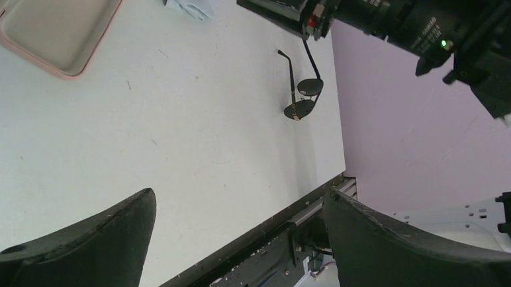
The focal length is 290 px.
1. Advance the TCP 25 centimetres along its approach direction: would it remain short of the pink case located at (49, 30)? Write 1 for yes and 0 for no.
0
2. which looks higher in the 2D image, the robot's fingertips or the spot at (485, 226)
the robot's fingertips
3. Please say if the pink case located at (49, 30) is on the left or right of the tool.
left
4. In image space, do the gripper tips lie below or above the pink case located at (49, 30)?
below
